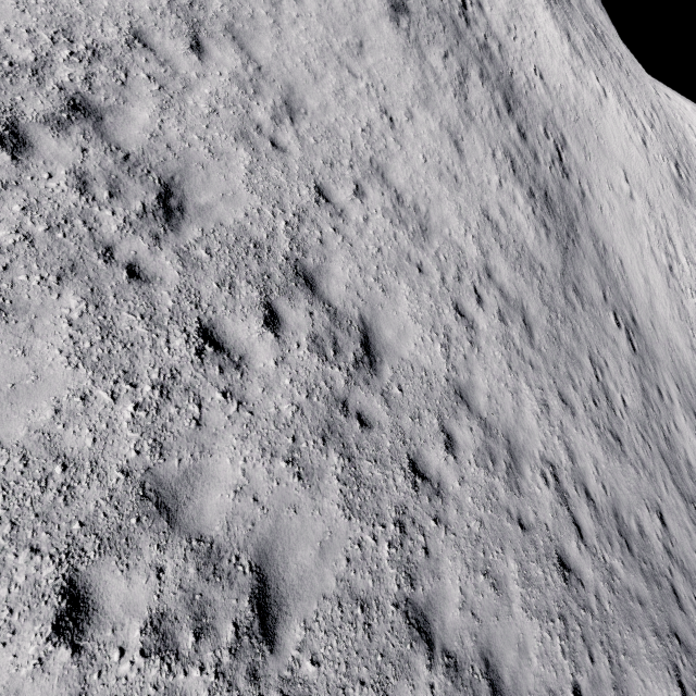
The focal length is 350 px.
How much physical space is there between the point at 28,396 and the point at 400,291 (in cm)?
625

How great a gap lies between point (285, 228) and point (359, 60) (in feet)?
21.9

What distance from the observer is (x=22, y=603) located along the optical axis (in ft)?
10.7

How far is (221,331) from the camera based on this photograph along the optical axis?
205 inches

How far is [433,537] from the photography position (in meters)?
5.81

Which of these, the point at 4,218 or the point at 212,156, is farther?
the point at 212,156

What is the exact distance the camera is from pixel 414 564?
17.9ft

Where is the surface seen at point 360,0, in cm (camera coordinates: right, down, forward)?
(38, -1058, 1059)

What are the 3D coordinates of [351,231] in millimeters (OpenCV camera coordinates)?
(82, -2505, 7457)

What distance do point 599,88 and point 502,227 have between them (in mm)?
21423

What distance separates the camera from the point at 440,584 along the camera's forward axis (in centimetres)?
556

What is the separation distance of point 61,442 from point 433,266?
767 cm

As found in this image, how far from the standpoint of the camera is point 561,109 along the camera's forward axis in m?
17.8

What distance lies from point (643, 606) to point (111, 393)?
11.7 meters

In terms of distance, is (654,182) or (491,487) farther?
(654,182)

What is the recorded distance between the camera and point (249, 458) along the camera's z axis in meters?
4.76

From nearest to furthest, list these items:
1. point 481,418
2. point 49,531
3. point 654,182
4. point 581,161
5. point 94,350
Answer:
point 49,531 → point 94,350 → point 481,418 → point 581,161 → point 654,182

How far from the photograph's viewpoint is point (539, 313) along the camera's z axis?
34.7 feet

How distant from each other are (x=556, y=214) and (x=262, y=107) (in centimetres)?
1173

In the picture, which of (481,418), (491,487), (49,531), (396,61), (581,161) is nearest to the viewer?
(49,531)

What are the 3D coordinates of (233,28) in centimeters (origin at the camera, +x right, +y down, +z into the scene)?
(-250, -696, 759)

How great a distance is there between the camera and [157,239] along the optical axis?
17.1 ft

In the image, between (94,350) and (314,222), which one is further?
(314,222)
